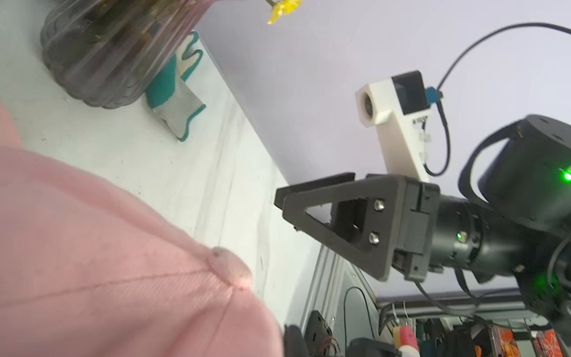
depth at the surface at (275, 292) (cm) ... 48.8
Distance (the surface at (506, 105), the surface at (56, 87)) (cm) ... 60.5
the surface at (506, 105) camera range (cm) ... 47.1
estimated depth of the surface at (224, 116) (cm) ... 49.6
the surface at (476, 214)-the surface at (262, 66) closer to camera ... surface at (476, 214)
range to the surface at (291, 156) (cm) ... 63.6
